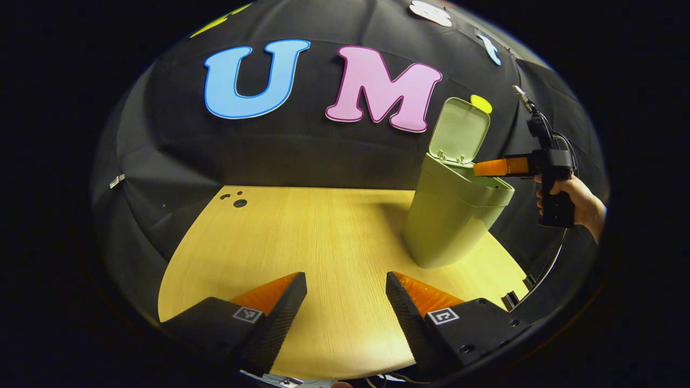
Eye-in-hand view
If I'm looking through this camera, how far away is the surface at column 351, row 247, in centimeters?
Approx. 44 centimeters.
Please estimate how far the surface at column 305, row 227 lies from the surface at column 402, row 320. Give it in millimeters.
Approx. 433 millimeters.
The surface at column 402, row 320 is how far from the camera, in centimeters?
Approx. 8 centimeters.
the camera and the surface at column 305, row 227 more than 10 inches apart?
Yes.
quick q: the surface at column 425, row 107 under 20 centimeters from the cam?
No.
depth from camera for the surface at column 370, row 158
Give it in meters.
Approx. 0.59 meters.
